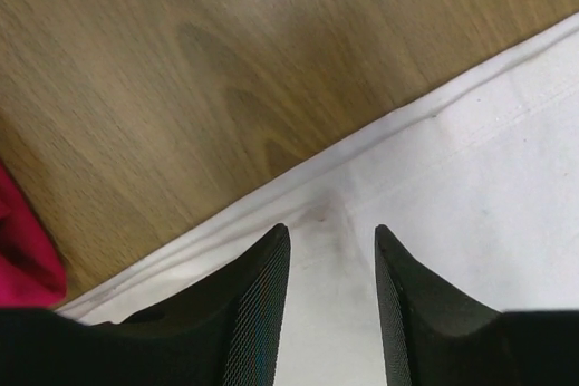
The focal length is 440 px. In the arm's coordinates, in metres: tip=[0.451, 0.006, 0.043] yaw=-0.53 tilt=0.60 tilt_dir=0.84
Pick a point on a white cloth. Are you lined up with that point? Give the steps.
White cloth: at (539, 181)
Spot straight below the gripper: (322, 211)
Gap right in the picture ≈ 0.089 m
Gap up in the picture ≈ 0.010 m
Picture right, in the arm's axes = (cos(yaw), sin(yaw)) = (cos(-0.53), sin(-0.53)) = (0.863, -0.506)
Picture up, in the arm's axes = (-sin(yaw), cos(yaw)) = (0.506, 0.863)
Move = gap right * picture right + gap up * picture up = 0.089 * (0.863, -0.506) + 0.010 * (0.506, 0.863) = (0.082, -0.036) m
Target = tip + move = (0.451, 0.006) + (0.082, -0.036) = (0.533, -0.030) m
Length of the move = sqrt(0.082^2 + (-0.036)^2) = 0.090 m
Lined up (within 0.02 m)? 0.090 >= 0.02, so no
